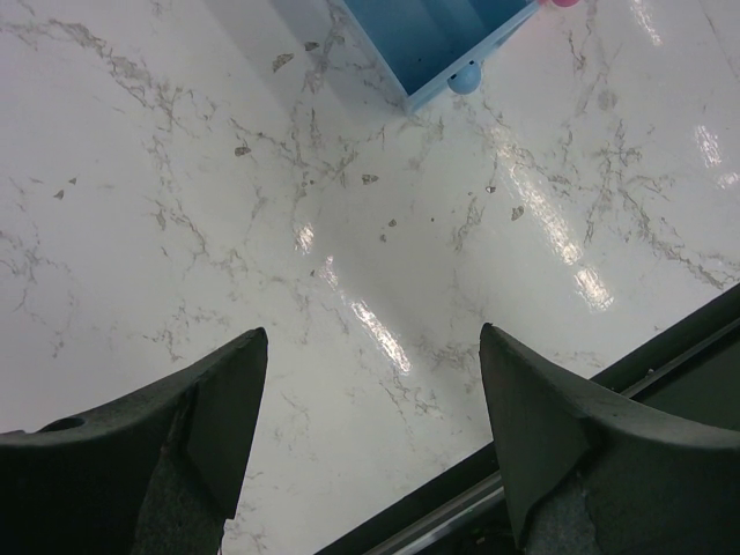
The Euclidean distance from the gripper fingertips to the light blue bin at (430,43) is 21.7 centimetres.
